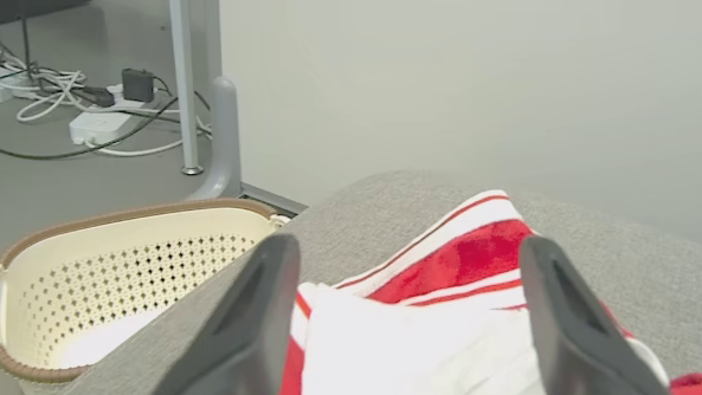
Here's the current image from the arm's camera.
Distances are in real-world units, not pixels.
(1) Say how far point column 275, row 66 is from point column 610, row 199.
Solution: Approximately 49.2 centimetres
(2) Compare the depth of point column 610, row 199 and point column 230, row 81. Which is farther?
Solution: Point column 230, row 81
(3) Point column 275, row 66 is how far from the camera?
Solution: Approximately 84.9 centimetres
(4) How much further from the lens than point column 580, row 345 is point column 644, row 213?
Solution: Approximately 56.6 centimetres
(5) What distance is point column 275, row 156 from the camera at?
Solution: Approximately 94.0 centimetres
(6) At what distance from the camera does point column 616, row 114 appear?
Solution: Approximately 61.1 centimetres
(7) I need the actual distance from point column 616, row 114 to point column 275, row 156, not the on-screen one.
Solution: Approximately 52.5 centimetres
